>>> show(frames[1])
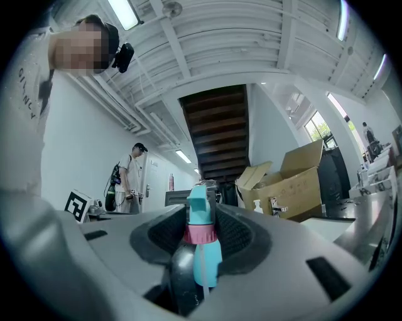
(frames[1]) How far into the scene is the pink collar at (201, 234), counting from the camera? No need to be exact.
In camera coordinates, the pink collar at (201, 234) has a depth of 0.1 m.
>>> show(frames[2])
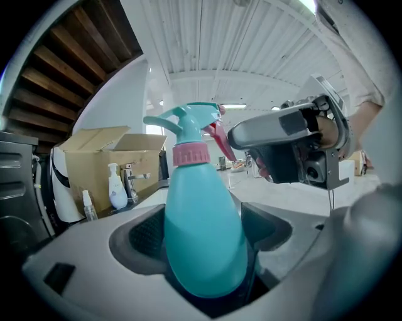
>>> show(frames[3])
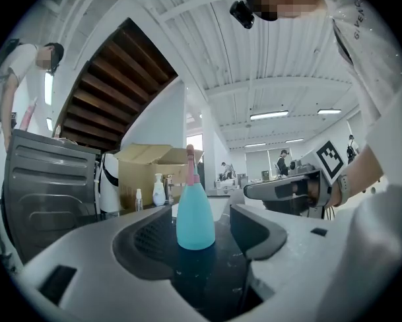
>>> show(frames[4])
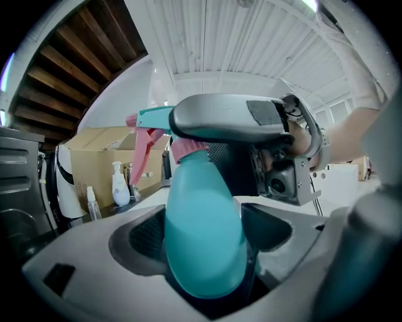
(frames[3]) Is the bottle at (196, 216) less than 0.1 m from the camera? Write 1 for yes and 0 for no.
0
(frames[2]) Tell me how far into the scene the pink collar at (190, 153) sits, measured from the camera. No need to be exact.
Measured from the camera, the pink collar at (190, 153) is 0.1 m away.
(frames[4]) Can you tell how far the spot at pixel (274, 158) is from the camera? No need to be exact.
Looking through the camera, the spot at pixel (274, 158) is about 0.1 m away.
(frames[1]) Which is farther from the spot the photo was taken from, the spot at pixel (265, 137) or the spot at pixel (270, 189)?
When the spot at pixel (265, 137) and the spot at pixel (270, 189) are compared by camera distance, the farther is the spot at pixel (265, 137).
